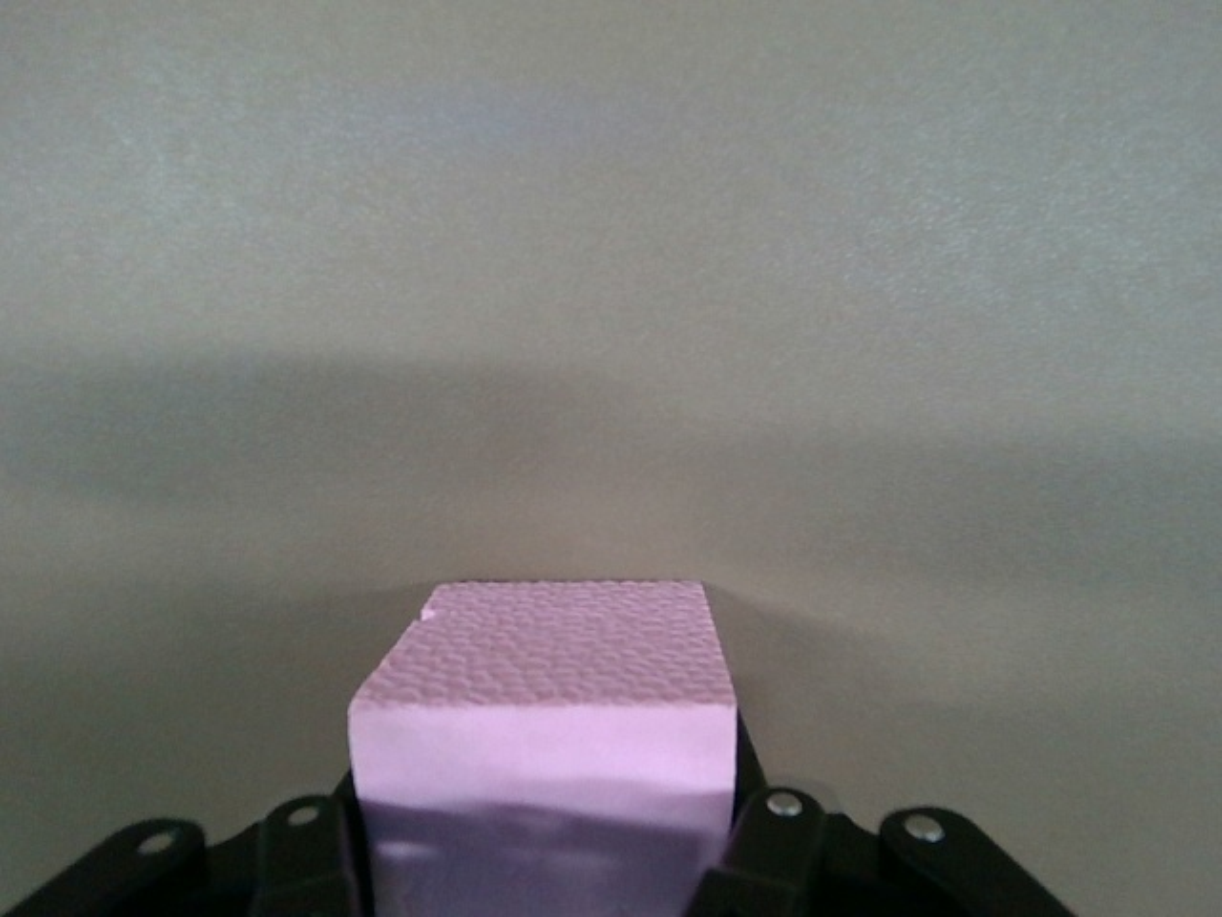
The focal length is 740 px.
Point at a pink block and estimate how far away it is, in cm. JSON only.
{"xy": [541, 736], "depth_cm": 11.7}
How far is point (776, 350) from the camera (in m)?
0.159
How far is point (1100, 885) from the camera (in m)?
0.180
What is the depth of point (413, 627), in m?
0.149
